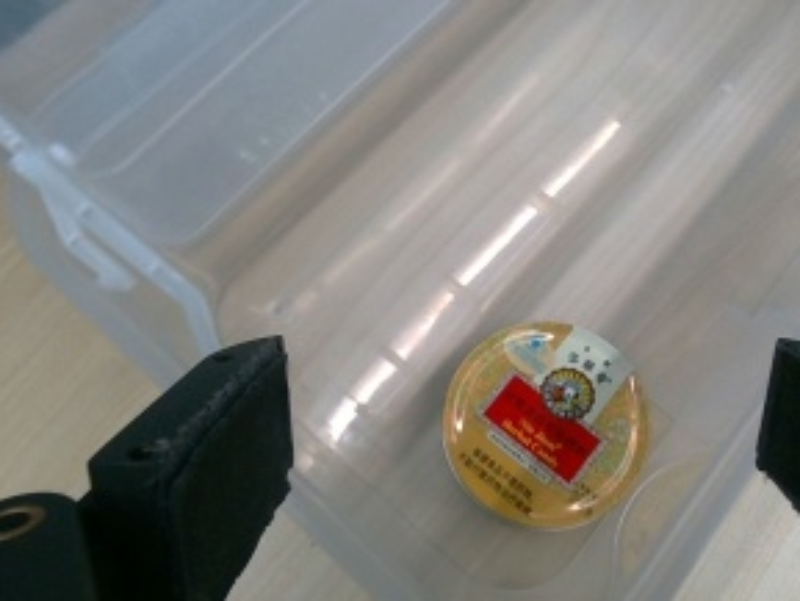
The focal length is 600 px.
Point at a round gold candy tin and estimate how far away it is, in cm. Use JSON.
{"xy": [543, 405], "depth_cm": 20.2}
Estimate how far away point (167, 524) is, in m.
0.064
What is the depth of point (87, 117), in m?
0.282
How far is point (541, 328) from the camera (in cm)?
21.0
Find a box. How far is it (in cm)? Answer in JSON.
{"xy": [372, 178], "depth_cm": 26.5}
